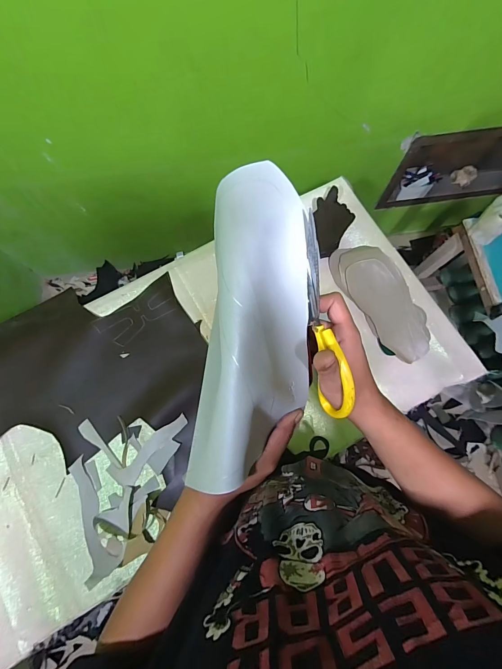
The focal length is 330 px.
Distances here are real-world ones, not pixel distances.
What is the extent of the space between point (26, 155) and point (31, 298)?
2.256ft

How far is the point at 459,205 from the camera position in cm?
141.1

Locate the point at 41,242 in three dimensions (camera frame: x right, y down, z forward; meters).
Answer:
(-0.796, -0.351, 1.268)

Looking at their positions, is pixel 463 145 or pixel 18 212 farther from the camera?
pixel 463 145

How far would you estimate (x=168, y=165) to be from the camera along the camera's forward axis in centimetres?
103.6

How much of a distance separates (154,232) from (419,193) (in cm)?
108.0

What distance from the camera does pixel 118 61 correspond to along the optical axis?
75.8 centimetres

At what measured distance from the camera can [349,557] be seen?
0.969 ft

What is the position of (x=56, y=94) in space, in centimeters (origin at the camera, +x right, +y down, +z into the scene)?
(-46.1, -56.7, 78.8)

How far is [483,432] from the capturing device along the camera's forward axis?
1375mm

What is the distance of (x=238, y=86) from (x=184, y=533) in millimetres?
971

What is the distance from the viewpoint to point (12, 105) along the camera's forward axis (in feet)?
2.598

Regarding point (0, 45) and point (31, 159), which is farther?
point (31, 159)

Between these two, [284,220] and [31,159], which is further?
[31,159]

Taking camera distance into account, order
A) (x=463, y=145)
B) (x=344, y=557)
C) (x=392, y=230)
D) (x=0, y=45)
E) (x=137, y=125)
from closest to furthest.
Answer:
(x=344, y=557) → (x=0, y=45) → (x=137, y=125) → (x=463, y=145) → (x=392, y=230)

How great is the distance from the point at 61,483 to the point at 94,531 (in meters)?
0.123

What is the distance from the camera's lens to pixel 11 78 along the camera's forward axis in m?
0.736

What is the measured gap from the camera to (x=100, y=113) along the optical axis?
33.84 inches

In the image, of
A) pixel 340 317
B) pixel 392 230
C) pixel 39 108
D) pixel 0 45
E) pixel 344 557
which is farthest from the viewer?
pixel 392 230

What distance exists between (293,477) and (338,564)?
0.144 metres

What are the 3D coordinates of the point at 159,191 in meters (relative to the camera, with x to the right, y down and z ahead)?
(-0.315, -0.492, 1.146)

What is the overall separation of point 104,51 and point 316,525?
0.991 meters

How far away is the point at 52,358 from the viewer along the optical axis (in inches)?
30.72
